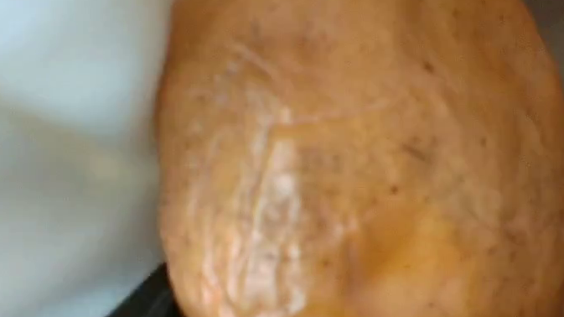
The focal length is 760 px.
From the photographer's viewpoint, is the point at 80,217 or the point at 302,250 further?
the point at 80,217

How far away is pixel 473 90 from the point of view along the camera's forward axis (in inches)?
3.22

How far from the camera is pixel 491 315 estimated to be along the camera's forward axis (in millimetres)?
83

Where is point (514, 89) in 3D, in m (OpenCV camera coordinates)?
(0.027, -0.008, 0.086)

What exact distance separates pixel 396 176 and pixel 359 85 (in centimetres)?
1.1

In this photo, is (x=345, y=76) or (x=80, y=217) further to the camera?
(x=80, y=217)

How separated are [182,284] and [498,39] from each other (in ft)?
0.15

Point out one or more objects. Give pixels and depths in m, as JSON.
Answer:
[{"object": "potato", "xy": [361, 101], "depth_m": 0.081}]

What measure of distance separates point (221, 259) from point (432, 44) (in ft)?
0.11

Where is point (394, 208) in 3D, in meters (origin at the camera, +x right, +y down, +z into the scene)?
(0.012, 0.005, 0.080)

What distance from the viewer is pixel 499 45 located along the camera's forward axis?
0.09 metres

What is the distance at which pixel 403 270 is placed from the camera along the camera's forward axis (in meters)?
0.08

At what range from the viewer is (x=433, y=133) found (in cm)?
8.0

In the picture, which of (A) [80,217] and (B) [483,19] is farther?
(A) [80,217]

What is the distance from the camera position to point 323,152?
0.268 ft

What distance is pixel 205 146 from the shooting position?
0.09 meters

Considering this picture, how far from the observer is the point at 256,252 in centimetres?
8.4

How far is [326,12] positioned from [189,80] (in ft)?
0.06
